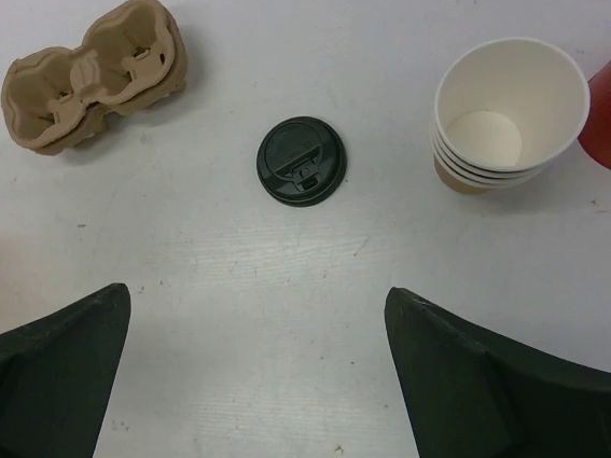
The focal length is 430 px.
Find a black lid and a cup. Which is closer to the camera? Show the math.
Black lid: pixel (301, 157), depth ≈ 41.6 cm
Cup: pixel (511, 103), depth ≈ 31.9 cm
Depths: 31.9 < 41.6
Closer to the camera: cup
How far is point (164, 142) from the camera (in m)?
0.483
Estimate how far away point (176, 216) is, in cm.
47.0
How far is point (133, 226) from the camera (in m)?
0.485
